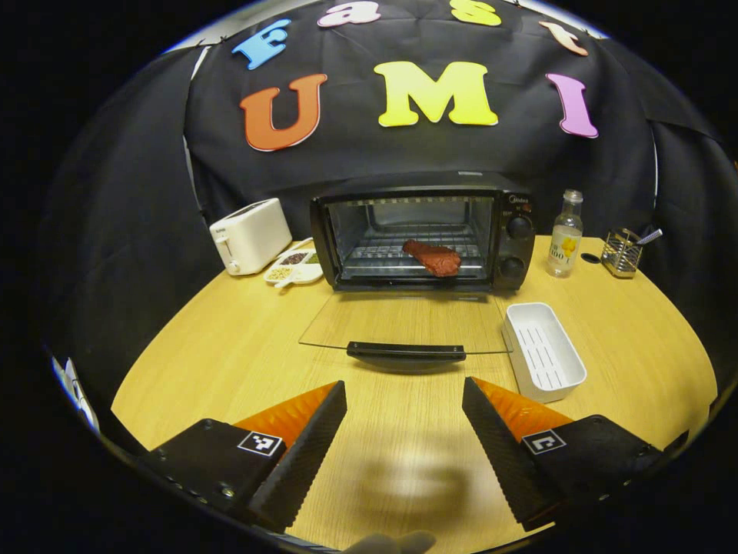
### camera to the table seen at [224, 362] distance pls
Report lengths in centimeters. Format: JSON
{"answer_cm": 31.2}

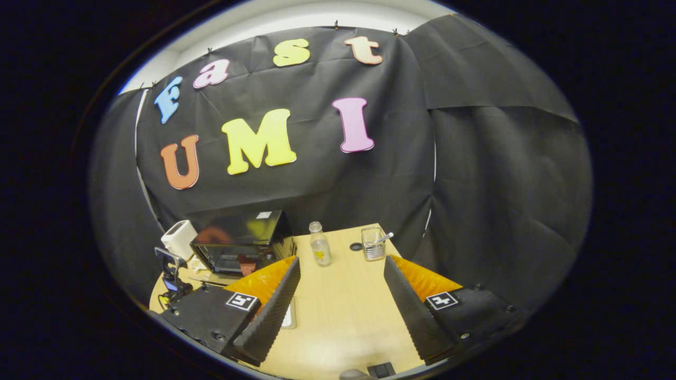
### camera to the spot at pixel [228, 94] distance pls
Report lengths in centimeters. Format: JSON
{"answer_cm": 53.7}

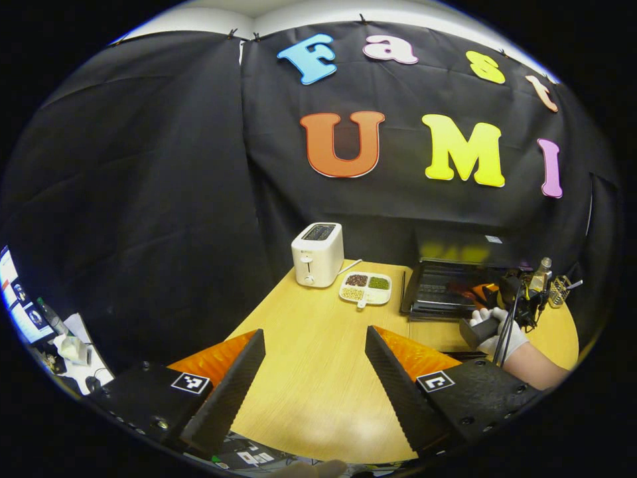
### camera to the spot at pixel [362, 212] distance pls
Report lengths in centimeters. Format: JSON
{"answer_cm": 74.7}

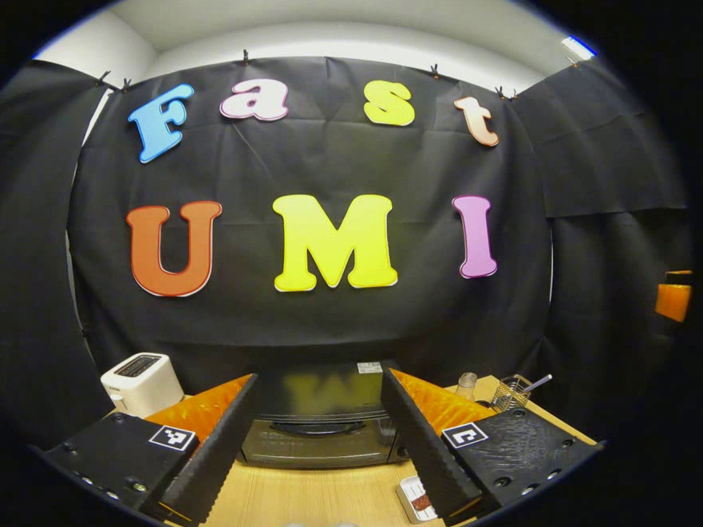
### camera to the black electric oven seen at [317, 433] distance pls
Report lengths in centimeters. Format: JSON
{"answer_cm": 26.1}

